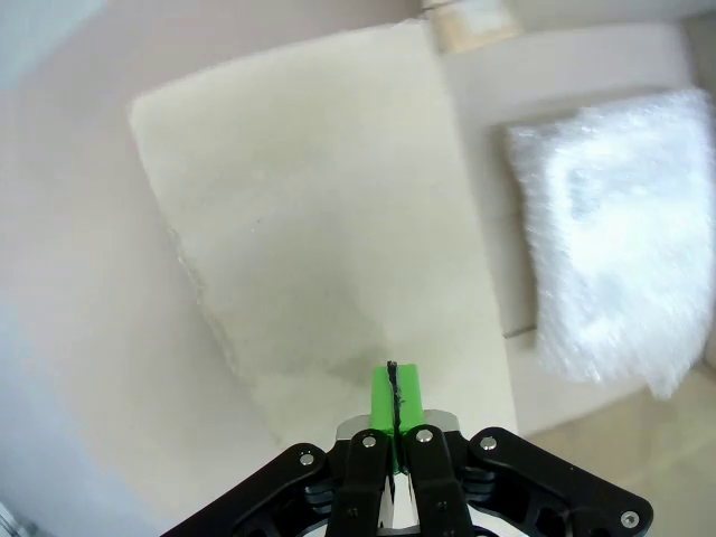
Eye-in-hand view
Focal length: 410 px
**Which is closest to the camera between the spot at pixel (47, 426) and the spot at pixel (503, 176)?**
the spot at pixel (503, 176)

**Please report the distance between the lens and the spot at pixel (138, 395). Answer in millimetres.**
358 mm

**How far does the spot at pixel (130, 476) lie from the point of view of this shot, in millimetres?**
405 mm

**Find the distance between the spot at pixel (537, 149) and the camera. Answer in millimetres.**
247 mm

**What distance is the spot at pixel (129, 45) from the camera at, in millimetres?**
248 mm

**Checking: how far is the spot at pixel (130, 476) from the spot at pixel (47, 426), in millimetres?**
135 mm

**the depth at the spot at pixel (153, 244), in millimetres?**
304 mm

